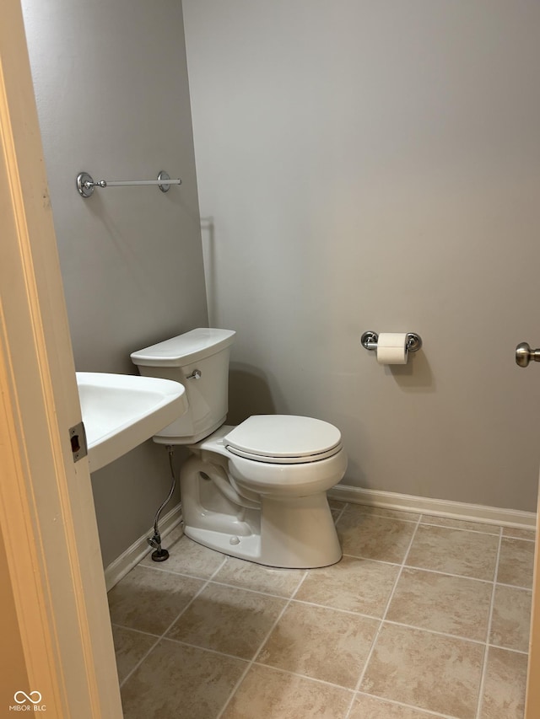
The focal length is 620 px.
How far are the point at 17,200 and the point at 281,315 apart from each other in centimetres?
182

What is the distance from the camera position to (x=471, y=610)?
1.94 metres

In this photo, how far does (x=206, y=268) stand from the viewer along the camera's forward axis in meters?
2.65

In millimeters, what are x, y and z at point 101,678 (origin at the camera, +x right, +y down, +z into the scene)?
(-278, 527, 1018)

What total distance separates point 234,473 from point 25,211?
1517mm

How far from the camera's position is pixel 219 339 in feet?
7.55

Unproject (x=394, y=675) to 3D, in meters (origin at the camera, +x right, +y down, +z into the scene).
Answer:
(0.34, 0.87, 1.70)

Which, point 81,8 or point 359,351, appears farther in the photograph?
point 359,351

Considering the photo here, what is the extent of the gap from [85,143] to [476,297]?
1.44 metres

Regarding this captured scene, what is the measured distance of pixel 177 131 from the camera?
2428 millimetres

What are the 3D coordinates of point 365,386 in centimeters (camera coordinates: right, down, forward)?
(39, 11, 250)

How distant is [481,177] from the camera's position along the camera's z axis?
7.01 ft

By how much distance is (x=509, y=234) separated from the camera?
214 centimetres

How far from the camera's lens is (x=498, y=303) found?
2213mm

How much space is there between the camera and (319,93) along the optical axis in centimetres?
230

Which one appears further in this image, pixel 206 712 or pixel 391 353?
pixel 391 353

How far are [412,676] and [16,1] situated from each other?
69.2 inches

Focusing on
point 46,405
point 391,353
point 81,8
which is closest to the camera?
point 46,405

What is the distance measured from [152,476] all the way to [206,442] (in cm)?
26

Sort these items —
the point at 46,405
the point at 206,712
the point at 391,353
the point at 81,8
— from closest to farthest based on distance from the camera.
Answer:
the point at 46,405 < the point at 206,712 < the point at 81,8 < the point at 391,353

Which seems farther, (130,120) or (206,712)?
(130,120)

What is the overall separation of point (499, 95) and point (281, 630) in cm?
187

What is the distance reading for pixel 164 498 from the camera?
8.07 ft
